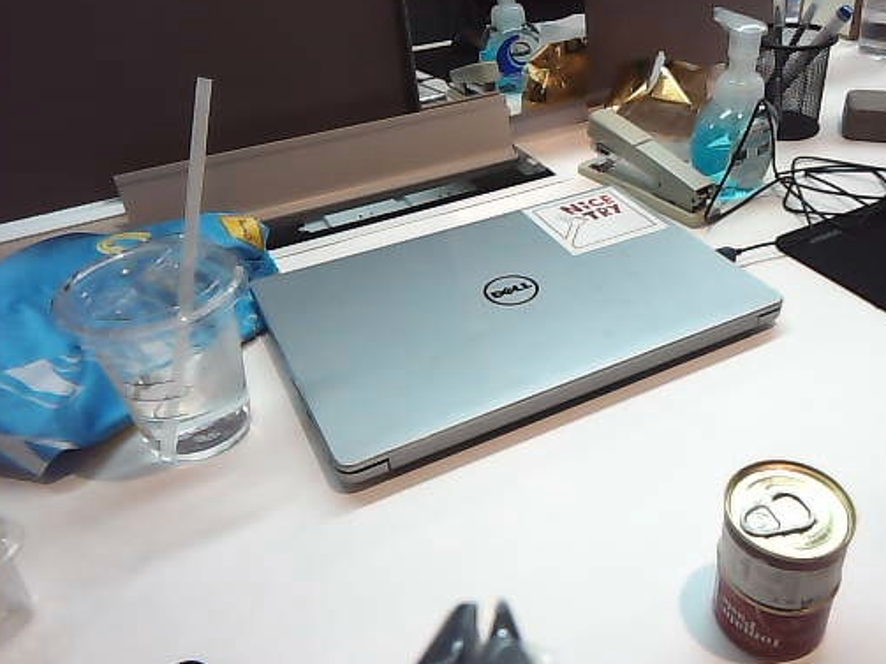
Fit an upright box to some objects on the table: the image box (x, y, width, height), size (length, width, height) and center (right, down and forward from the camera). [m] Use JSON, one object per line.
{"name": "small tin can", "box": [713, 460, 143, 200], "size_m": [0.050, 0.050, 0.071], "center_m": [0.147, 0.105, 0.340]}

